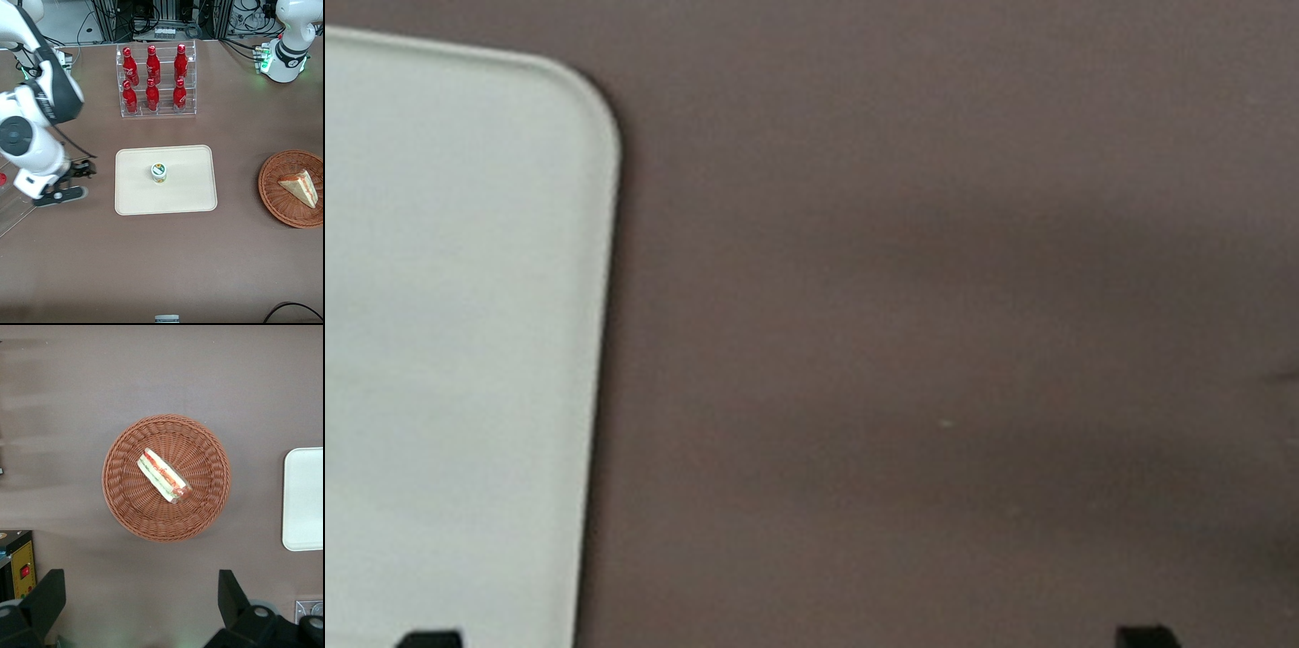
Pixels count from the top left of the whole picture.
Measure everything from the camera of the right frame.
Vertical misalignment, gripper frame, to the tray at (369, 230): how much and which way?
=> Up: 0.03 m
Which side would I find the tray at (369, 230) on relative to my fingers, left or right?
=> Left
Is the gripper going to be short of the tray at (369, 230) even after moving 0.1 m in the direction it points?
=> Yes
